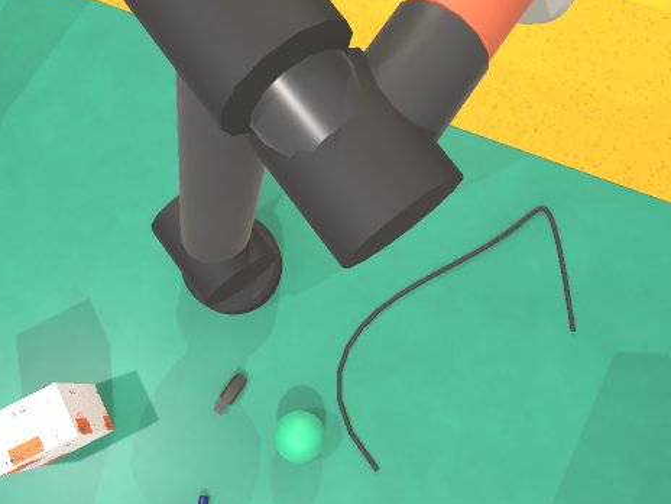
Which one is closer to the lens, the box at (x=42, y=427) or the surface at (x=603, y=29), in this image? Answer: box at (x=42, y=427)
What's the distance from my viewpoint to the ball at (x=298, y=436)? [cm] Just the number. Answer: 62.1
please estimate depth for the plug at (x=230, y=393)
[cm] Just the number. Answer: 66.0
Camera distance of the surface at (x=519, y=268)? [cm] Just the number. Answer: 68.8
